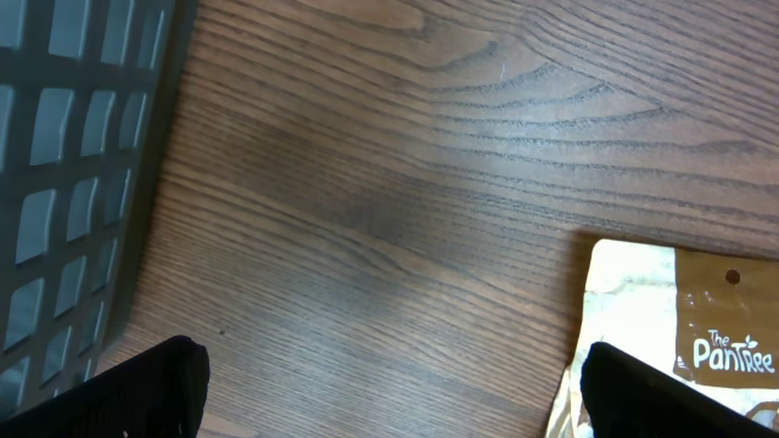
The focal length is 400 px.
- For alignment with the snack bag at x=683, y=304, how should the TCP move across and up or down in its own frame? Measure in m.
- Move 0.163 m to the right and 0.065 m down.
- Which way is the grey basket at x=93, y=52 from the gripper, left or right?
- For the grey basket at x=93, y=52, it's left.
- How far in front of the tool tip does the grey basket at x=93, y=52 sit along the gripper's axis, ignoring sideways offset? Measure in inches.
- About 3.1 in, forward only.
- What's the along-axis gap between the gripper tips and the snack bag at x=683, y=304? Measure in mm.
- 104 mm.
